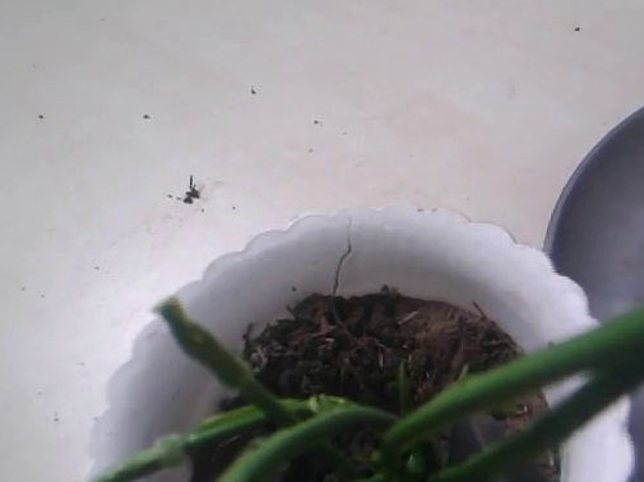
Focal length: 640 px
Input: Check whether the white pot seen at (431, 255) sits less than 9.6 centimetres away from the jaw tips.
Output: Yes.
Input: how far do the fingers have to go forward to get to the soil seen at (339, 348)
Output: 4.2 centimetres.
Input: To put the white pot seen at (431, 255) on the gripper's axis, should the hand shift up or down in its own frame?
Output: Up.
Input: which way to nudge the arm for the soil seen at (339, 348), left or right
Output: Left.
